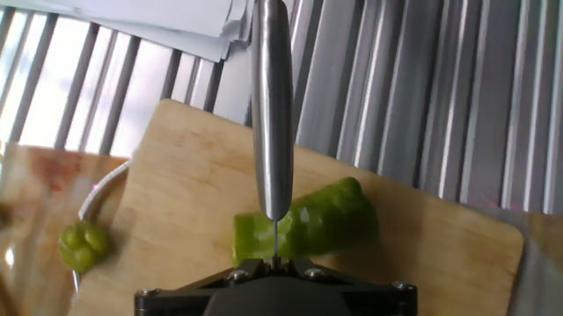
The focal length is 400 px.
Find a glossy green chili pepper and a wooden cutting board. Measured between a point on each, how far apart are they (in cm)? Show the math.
Glossy green chili pepper: pixel (84, 240), depth: about 30.6 cm
Wooden cutting board: pixel (446, 249), depth: about 33.9 cm
Difference across the image: about 29.1 cm
Depth difference = 33.9 - 30.6 = 3.3 cm
Straight-line distance = sqrt(difference across the image^2 + depth difference^2) = sqrt(29.1^2 + 3.3^2) = 29.3 cm
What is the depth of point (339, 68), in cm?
37.6
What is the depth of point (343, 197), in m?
0.305
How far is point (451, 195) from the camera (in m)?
0.363
